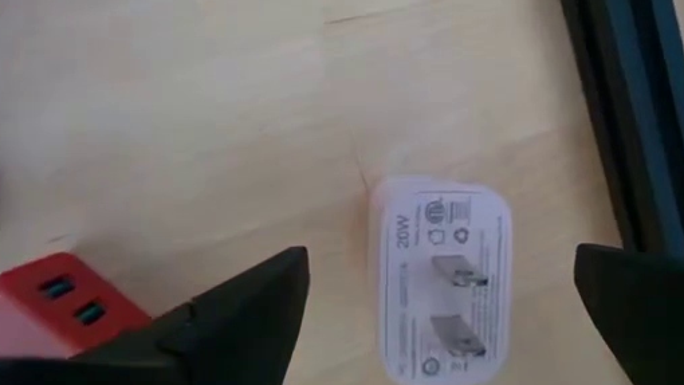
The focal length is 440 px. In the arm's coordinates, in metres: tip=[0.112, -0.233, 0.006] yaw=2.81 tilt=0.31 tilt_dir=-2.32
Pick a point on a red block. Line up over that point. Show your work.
Red block: pixel (54, 303)
Going straight down, the gripper lands at: (448, 266)
Error right in the image ≈ -0.091 m
Error up in the image ≈ -0.007 m
Image right, in the arm's axes = (cos(yaw), sin(yaw)) = (cos(2.81), sin(2.81)) = (-0.946, 0.326)
Image up, in the arm's axes = (-sin(yaw), cos(yaw)) = (-0.326, -0.946)
Move = error right · image right + error up · image up = -0.091 · (-0.946, 0.326) + (-0.007) · (-0.326, -0.946) = (0.088, -0.023) m
Target = tip + move = (0.112, -0.233) + (0.088, -0.023) = (0.200, -0.256) m
Length of the move = √(0.088² + (-0.023)²) = 0.091 m
Lined up already (within 0.02 m)? 0.091 ≥ 0.02, so no
